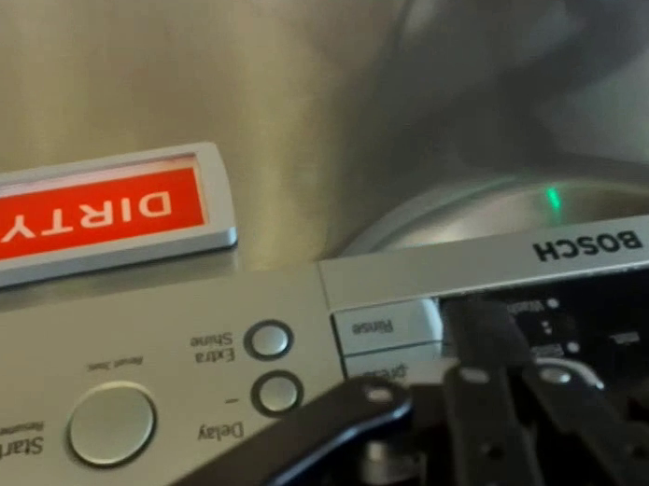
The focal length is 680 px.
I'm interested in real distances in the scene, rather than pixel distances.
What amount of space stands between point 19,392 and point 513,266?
141 mm

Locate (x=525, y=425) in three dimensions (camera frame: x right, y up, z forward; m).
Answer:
(0.037, -0.033, 0.122)

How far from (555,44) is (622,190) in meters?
0.125

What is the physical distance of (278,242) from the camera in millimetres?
232

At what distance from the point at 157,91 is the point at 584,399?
24.8 cm

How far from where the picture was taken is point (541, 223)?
0.239 meters

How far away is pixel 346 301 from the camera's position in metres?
0.195

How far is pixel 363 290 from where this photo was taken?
7.79 inches

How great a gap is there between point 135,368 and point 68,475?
0.101 feet

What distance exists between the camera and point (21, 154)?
0.903 feet

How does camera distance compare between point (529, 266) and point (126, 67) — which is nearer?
point (529, 266)

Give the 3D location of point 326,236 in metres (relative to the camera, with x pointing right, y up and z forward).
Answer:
(0.001, 0.002, 0.234)

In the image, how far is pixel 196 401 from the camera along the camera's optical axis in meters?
0.174

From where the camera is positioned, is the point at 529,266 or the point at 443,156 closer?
the point at 529,266

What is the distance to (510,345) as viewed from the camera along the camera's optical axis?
14.2cm

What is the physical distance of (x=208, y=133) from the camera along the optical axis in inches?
11.21

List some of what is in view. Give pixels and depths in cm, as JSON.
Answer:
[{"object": "Start button", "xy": [113, 424], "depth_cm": 17.0}]

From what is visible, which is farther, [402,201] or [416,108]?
[416,108]
